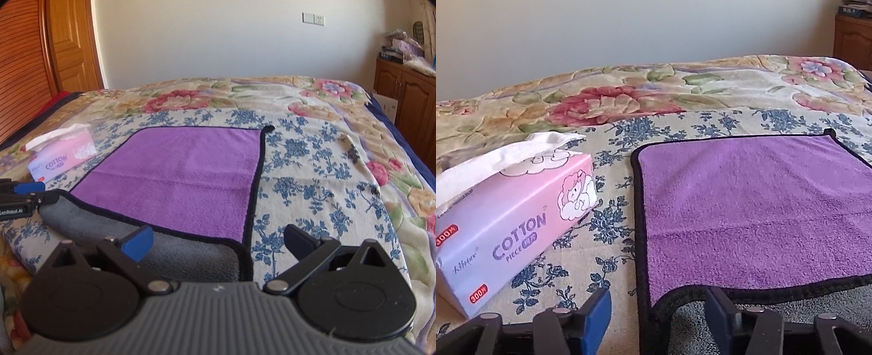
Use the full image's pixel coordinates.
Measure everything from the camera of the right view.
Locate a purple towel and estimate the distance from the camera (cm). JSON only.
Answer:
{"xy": [768, 209], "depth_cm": 27.1}

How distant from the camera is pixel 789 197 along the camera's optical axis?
0.288 metres

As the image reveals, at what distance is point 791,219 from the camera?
10.13 inches

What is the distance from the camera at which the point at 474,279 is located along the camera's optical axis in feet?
0.601

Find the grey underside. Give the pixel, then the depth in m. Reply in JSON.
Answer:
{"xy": [856, 302], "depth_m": 0.164}

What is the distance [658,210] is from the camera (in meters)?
0.279

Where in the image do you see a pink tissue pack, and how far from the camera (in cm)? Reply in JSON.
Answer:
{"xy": [503, 222], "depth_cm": 20.0}

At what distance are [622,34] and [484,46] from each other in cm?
68.9

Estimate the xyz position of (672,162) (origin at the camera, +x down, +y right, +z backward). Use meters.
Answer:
(-0.016, 0.020, -0.359)

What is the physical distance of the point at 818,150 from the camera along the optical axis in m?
0.382

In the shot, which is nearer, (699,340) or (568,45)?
(699,340)

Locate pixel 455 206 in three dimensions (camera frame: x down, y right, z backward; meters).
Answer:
(0.016, -0.135, -0.194)

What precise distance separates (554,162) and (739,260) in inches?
6.11

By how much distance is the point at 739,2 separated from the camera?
1.474 m

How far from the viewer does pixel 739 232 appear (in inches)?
9.76

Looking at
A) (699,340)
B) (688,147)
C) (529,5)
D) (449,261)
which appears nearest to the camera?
(699,340)

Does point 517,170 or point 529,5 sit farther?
point 529,5

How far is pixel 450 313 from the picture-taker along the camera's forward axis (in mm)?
187

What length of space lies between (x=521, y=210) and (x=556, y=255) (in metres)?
0.050

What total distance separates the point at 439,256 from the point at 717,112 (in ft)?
1.423
